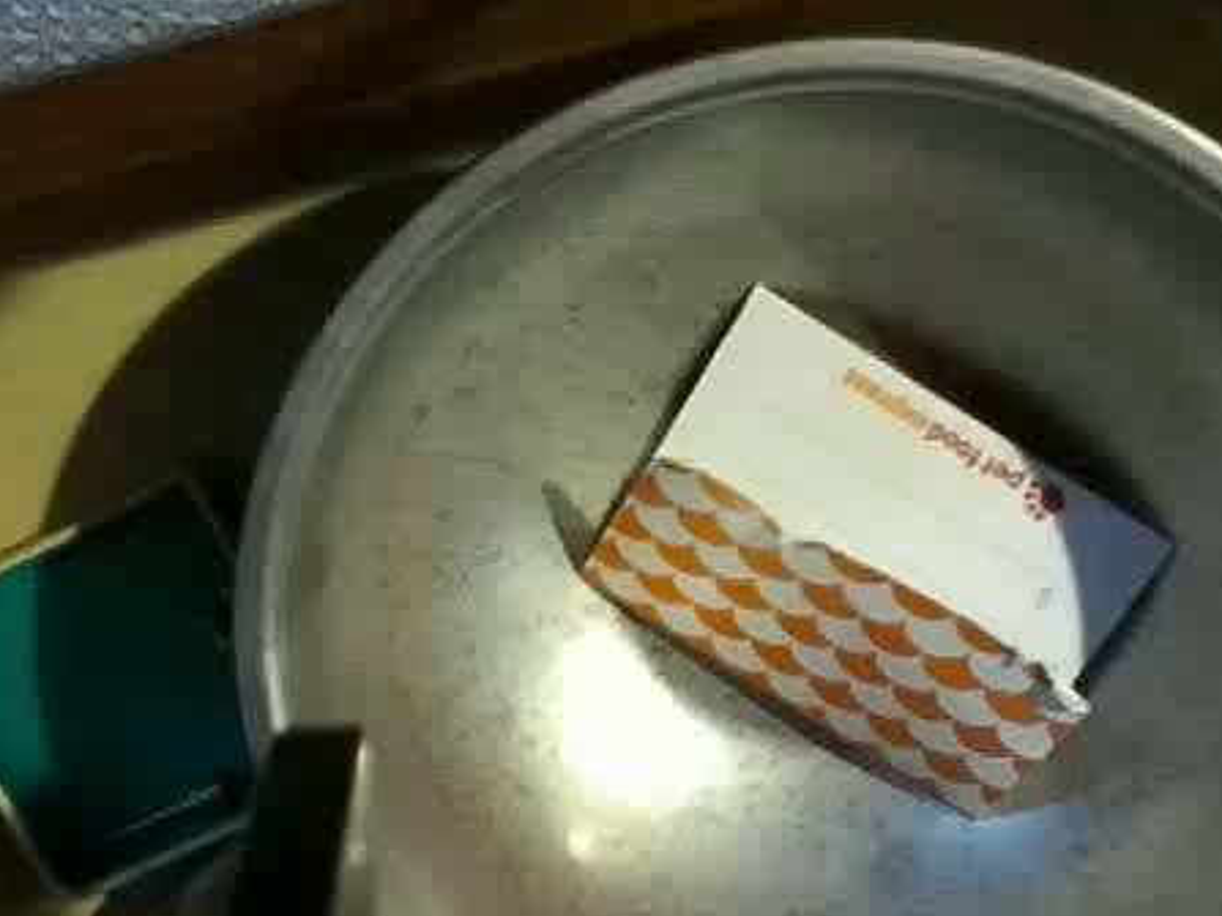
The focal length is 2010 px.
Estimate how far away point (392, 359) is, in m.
0.336
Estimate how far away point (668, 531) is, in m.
0.373
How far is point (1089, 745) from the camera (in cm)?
38.5
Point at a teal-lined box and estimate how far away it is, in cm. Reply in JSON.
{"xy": [86, 690], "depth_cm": 41.0}
